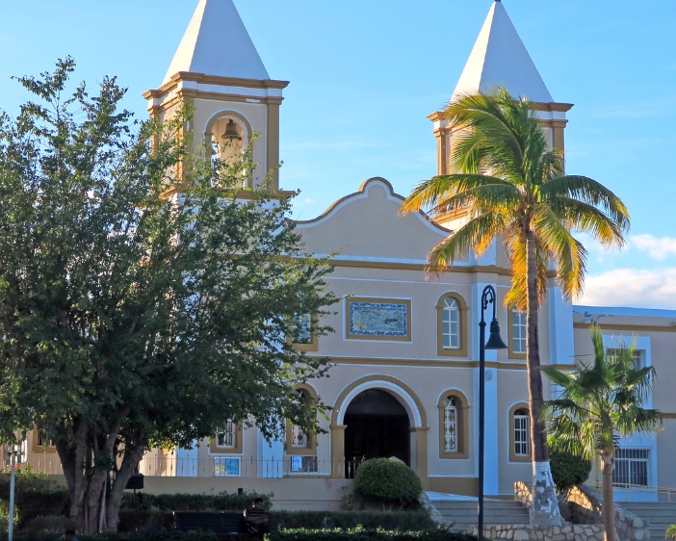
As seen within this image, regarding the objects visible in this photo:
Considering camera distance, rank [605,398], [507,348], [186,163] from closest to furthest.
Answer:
1. [605,398]
2. [186,163]
3. [507,348]

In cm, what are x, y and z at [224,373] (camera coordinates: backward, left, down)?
(-2308, 201, 182)

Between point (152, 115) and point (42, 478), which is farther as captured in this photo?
point (152, 115)

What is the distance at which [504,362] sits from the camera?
3500 cm

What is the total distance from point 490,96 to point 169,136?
7169 millimetres

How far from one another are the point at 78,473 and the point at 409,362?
13.0m

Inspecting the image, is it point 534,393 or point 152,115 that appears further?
point 152,115

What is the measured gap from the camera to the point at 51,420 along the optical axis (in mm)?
21603

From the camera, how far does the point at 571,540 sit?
2576 centimetres

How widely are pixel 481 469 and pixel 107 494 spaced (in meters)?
7.11

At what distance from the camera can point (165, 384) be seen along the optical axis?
900 inches

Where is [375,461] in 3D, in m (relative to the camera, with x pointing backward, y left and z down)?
(-30.93, -0.89, 4.56)

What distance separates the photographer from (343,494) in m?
31.0

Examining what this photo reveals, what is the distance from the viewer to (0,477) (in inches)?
1069

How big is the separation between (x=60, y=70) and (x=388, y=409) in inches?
589

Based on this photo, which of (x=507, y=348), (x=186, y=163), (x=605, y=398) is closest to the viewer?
(x=605, y=398)

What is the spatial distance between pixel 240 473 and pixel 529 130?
37.9ft

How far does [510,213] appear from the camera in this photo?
1079 inches

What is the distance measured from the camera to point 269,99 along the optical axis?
34699mm

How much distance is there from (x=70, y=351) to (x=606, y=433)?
28.6 ft

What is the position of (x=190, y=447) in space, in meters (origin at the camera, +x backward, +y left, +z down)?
(-25.76, 2.92, 3.49)

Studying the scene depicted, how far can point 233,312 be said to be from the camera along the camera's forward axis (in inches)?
917

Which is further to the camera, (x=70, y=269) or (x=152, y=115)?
(x=152, y=115)
